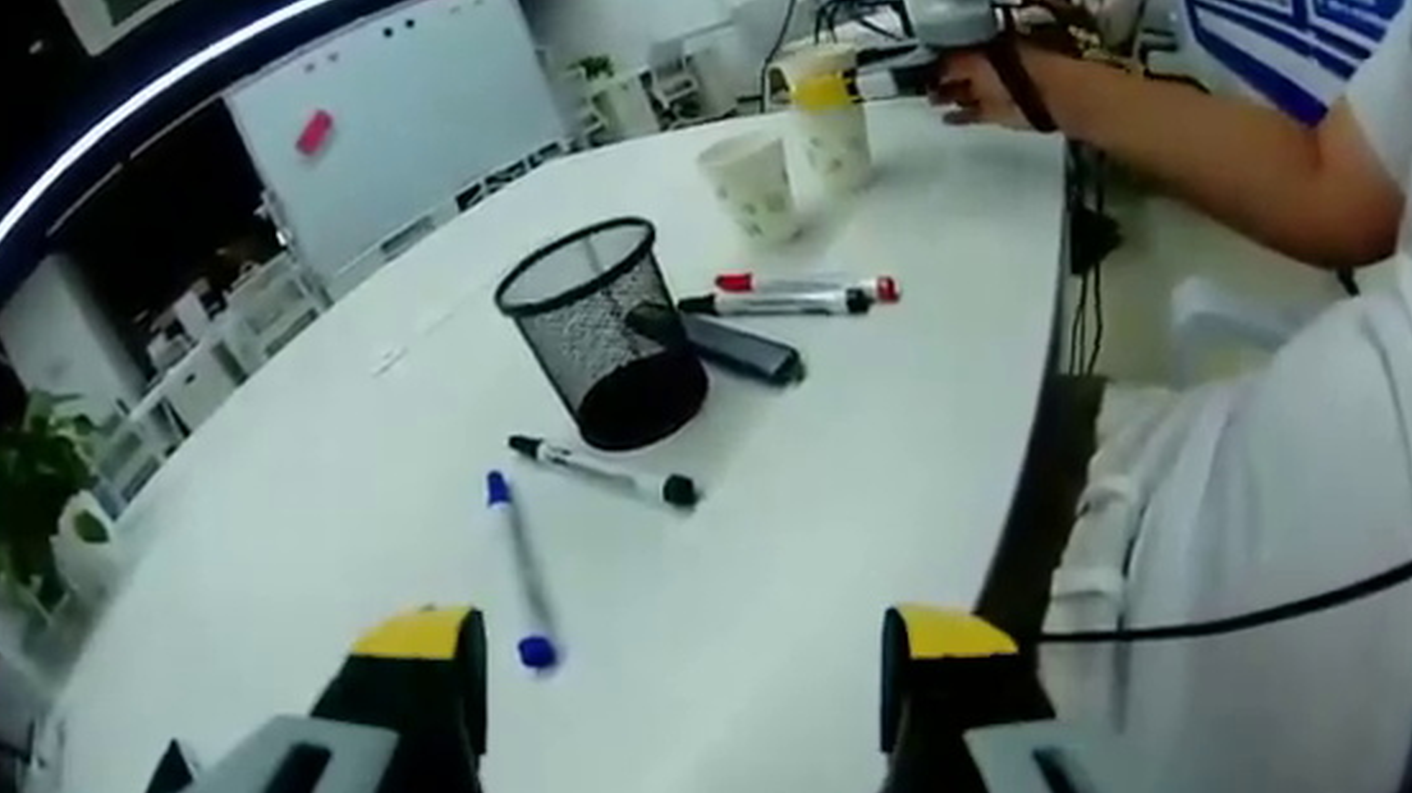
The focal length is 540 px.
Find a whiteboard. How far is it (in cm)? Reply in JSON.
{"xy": [433, 88], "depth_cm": 123.3}
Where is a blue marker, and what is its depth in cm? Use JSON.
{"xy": [541, 653], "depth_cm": 18.8}
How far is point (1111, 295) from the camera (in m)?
1.285
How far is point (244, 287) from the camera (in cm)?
242.8
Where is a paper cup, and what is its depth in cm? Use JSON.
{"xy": [745, 167], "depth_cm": 38.0}
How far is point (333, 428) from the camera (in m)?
0.465
